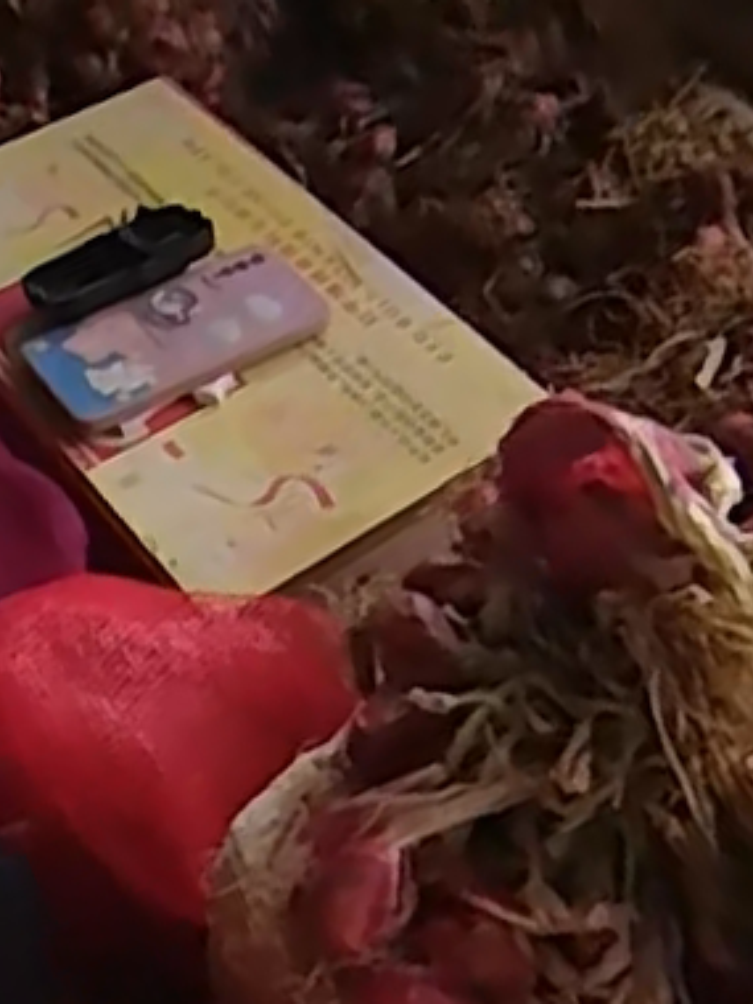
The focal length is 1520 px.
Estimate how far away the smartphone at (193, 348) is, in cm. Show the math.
Edge pixels: (49, 393), (304, 278)
Physical size across the view ≈ 15.5 cm
Size in pixels = √((304 - 49)² + (393 - 278)²) = 280 px
Depth = focal length · physical size / size in pixels = 1520 · 15.5 / 280 = 84.1 cm
